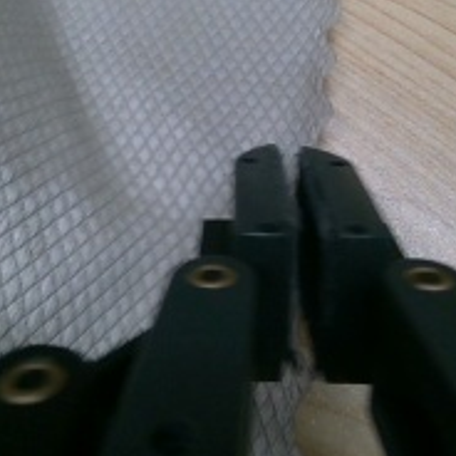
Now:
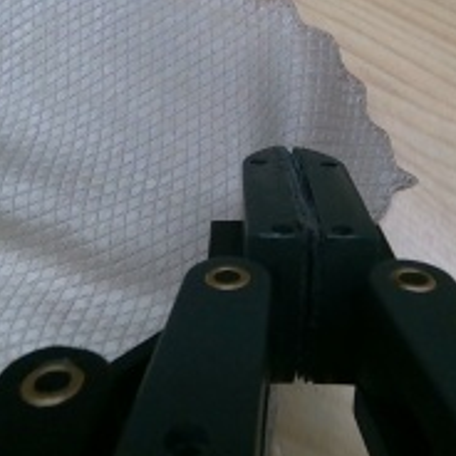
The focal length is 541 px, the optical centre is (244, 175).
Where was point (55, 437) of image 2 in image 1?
on the gripper
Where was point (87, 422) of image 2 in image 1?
on the gripper
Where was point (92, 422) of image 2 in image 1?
on the gripper
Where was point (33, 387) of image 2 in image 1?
on the gripper
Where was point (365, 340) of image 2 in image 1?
on the gripper
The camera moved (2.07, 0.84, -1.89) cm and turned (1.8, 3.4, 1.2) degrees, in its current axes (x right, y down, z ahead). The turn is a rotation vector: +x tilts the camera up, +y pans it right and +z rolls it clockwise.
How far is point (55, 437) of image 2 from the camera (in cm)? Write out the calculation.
In image 1: it moves with the camera, so can't triangulate
Depth ≈ 5.2 cm
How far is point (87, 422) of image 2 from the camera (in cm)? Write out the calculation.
In image 1: it moves with the camera, so can't triangulate
Depth ≈ 5.4 cm
